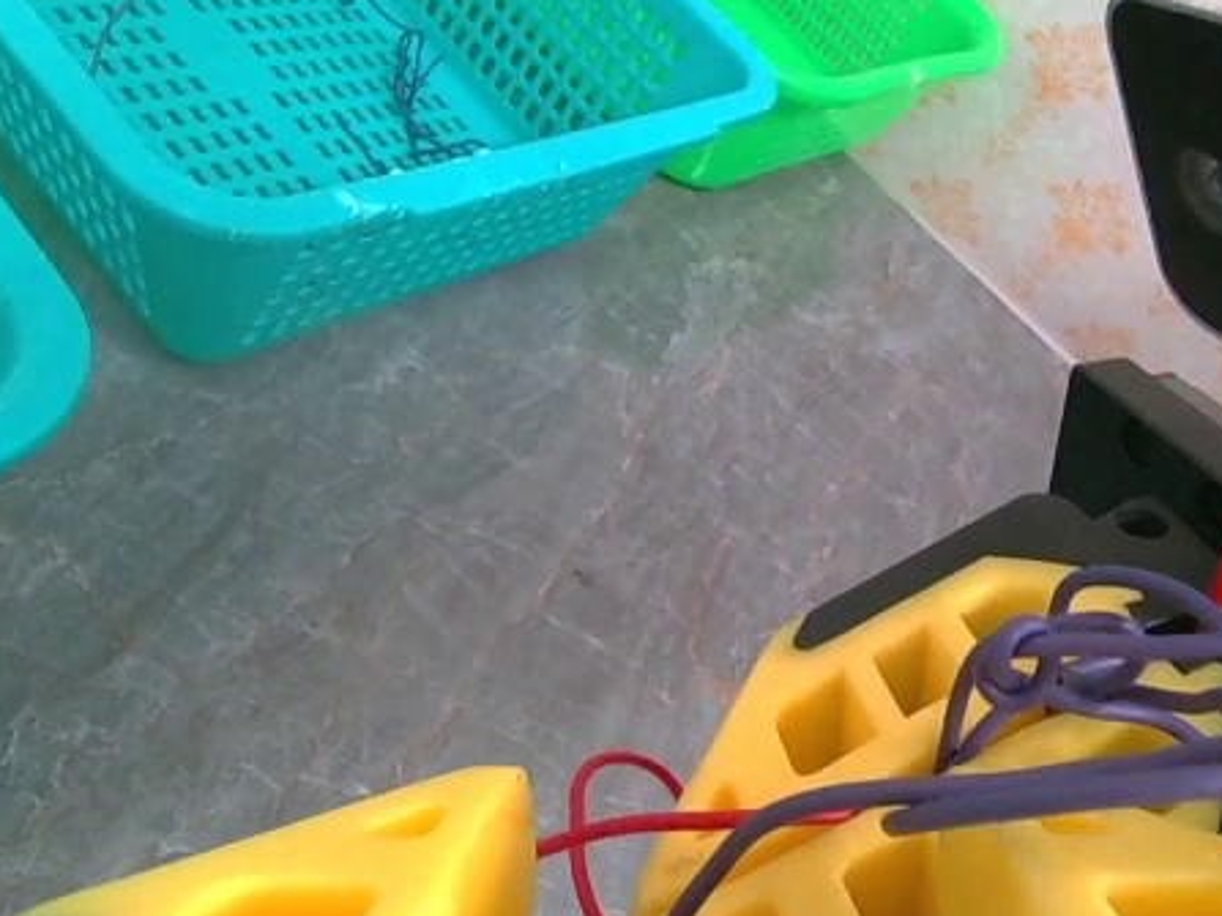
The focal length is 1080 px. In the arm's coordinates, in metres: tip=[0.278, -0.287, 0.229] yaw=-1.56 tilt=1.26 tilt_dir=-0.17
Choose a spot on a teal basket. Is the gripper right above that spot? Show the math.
Teal basket: at (228, 154)
Where the gripper would land: (655, 878)
Error right in the picture ≈ -0.108 m
Error up in the picture ≈ 0.311 m
Picture right, in the arm's axes = (cos(yaw), sin(yaw)) = (cos(-1.56), sin(-1.56)) = (0.011, -1.000)
Picture up, in the arm's axes = (-sin(yaw), cos(yaw)) = (1.000, 0.011)
Move = error right · picture right + error up · picture up = -0.108 · (0.011, -1.000) + 0.311 · (1.000, 0.011) = (0.310, 0.111) m
Target = tip + move = (0.278, -0.287) + (0.310, 0.111) = (0.588, -0.176) m
Length of the move = √(0.310² + 0.111²) = 0.329 m
Lined up (within 0.02 m)? 0.329 ≥ 0.02, so no
